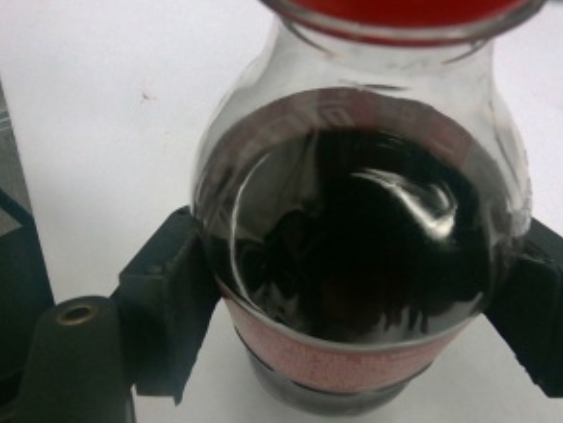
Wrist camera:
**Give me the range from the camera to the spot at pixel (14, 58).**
30.7 cm

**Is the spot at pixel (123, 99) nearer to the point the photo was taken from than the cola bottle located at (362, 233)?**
no

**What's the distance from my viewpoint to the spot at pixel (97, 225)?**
22.8 cm

